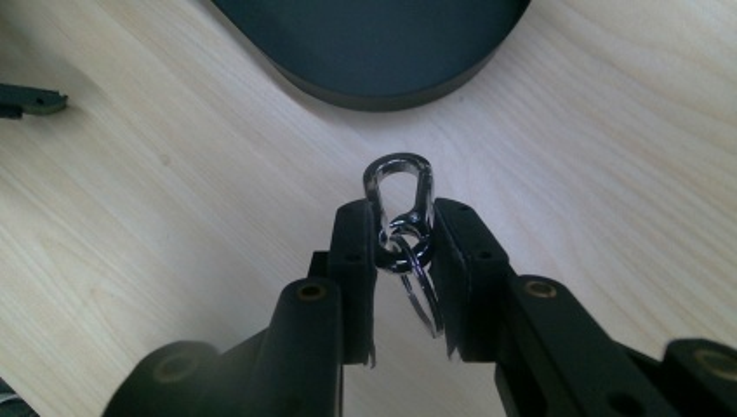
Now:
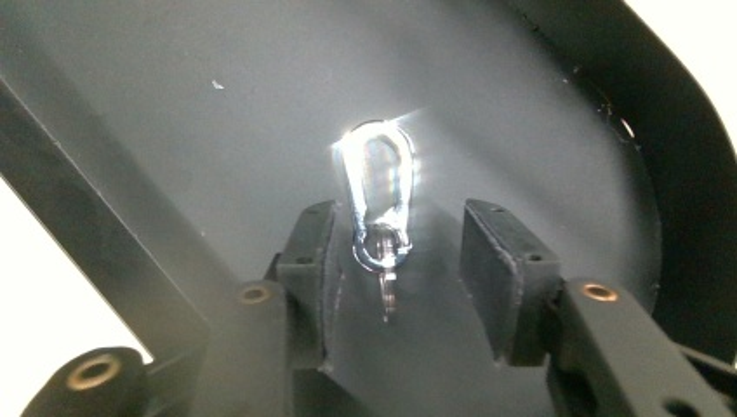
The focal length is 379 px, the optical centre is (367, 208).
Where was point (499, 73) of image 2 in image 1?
out of view
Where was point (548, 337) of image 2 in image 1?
on the gripper
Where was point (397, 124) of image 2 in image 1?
out of view
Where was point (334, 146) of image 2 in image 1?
out of view
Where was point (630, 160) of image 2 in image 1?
out of view
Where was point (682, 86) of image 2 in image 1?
out of view
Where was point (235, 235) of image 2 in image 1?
out of view
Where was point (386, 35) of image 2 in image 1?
out of view
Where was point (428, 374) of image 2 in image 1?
[379, 53]
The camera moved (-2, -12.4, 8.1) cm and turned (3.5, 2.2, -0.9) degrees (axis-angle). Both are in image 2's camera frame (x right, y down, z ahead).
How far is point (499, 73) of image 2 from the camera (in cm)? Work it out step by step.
In image 1: out of view, so can't triangulate
Depth: about 12.7 cm
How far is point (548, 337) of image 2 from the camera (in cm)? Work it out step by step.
In image 1: it moves with the camera, so can't triangulate
Depth: about 7.2 cm
